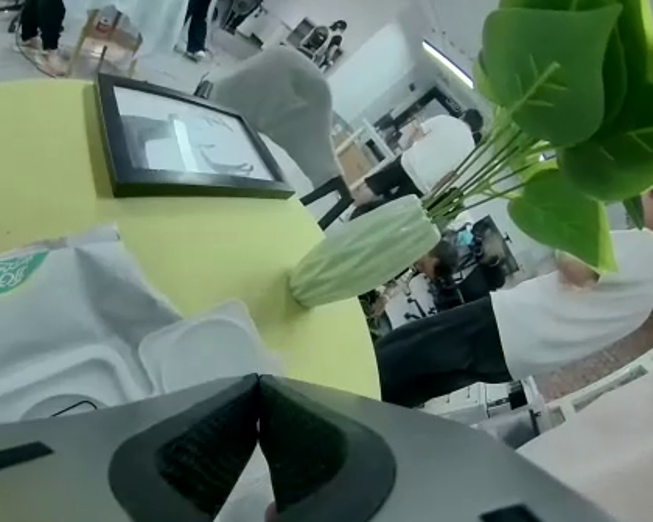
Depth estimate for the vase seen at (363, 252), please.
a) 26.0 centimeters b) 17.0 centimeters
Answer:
b)
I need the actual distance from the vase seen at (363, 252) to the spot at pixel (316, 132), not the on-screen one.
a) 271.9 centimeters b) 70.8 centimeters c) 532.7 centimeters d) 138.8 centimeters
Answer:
b)
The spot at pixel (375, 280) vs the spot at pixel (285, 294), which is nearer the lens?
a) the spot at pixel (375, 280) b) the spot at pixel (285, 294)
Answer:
a)
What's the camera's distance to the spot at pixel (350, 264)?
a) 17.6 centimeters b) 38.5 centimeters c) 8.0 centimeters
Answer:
a)
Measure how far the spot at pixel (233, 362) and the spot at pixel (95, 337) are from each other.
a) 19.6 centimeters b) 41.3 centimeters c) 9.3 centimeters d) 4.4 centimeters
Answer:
c)
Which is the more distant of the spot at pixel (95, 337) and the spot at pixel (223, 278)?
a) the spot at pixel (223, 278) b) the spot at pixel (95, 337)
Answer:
a)
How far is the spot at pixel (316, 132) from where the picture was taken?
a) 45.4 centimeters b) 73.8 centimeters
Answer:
b)
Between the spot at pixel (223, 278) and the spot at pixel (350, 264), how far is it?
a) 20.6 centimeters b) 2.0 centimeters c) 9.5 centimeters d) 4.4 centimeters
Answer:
c)
